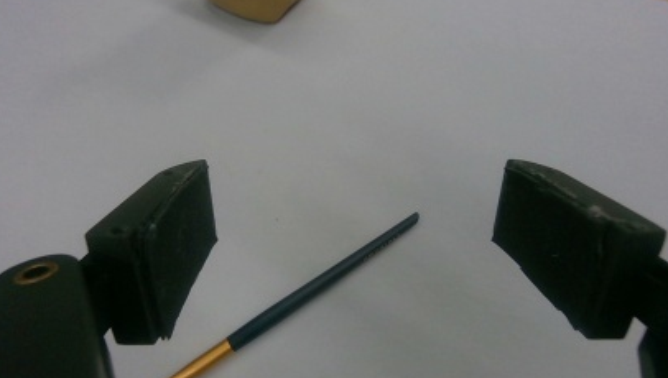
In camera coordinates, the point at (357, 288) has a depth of 172 mm.
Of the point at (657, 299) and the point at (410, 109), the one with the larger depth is the point at (410, 109).
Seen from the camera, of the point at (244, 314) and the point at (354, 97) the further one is the point at (354, 97).
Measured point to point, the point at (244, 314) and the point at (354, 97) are 146 mm apart.
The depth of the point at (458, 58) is 250 mm.
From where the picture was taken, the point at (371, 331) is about 162 mm away.
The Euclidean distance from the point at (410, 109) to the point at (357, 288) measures 119 mm.
